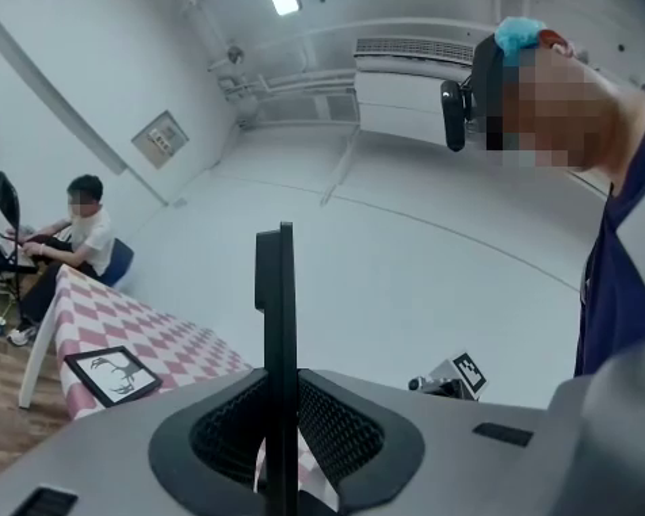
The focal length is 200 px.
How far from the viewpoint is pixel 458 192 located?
1.48m

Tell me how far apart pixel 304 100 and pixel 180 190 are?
178.4cm

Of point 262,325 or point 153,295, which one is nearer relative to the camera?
point 262,325

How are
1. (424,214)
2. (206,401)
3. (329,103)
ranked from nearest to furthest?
(206,401) → (424,214) → (329,103)

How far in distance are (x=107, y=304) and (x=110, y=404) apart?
19.69 inches

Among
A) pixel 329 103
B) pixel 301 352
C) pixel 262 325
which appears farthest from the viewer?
pixel 329 103

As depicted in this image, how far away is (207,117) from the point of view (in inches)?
79.79

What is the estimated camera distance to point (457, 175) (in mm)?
1565

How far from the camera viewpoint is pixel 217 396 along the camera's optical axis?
0.06 m

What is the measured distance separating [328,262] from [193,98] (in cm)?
248.2

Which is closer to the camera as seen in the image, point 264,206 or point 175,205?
point 264,206

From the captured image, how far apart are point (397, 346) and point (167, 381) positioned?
1.05 m

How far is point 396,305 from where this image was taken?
1150 millimetres

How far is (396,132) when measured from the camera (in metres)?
1.61

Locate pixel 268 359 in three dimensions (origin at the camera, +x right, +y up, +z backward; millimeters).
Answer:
(-27, -54, -98)

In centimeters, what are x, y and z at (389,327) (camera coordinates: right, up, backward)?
(37.7, -37.4, -109.8)

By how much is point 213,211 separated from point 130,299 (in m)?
1.35

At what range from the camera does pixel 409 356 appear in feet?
3.30

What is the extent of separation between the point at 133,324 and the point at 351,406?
0.82m

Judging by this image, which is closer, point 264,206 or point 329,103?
point 264,206

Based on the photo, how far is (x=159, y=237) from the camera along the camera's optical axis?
181.3 centimetres

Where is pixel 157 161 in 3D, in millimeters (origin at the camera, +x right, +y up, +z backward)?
(-1778, 1126, -1715)

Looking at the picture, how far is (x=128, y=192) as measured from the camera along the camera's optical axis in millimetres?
1542
